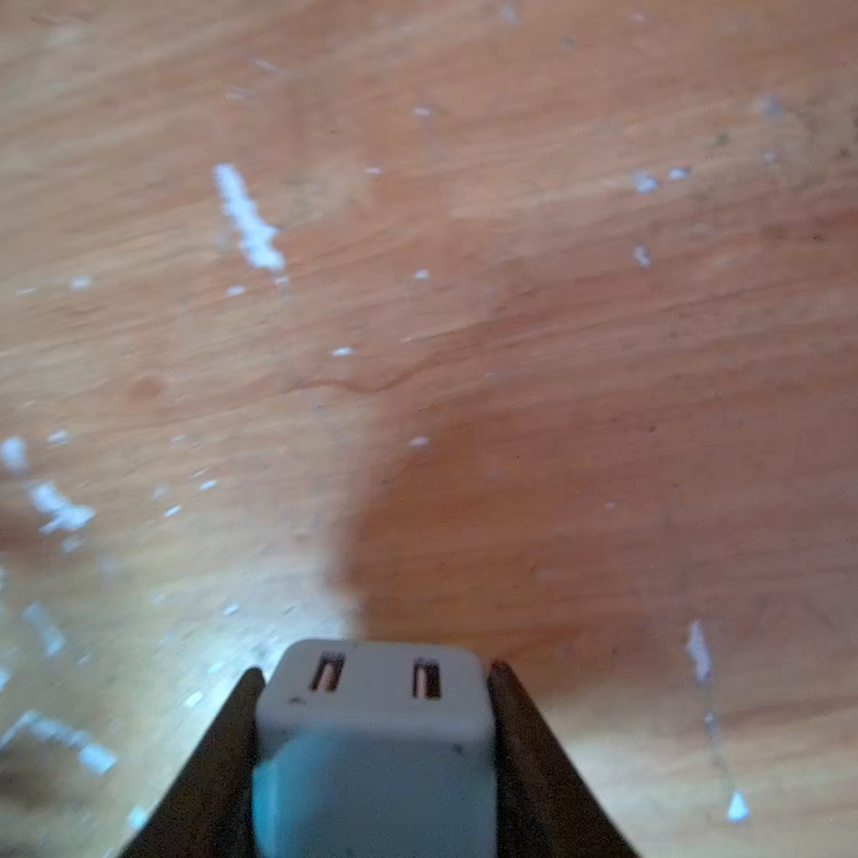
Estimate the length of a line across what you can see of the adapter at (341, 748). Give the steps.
Actual size ≈ 3.6 cm
Endpoints: (257, 748), (493, 748)
Size in the image = 493 - 257 = 236 px
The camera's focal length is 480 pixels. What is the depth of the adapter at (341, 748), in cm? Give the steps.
Depth = focal length * actual size / size in the image = 480 * 3.6 / 236 = 7.3 cm
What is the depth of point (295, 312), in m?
0.12
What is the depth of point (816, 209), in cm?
9.8
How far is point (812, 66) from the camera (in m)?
0.10
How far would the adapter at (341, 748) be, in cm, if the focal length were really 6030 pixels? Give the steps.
Depth = focal length * actual size / size in the image = 6030 * 3.6 / 236 = 92.0 cm
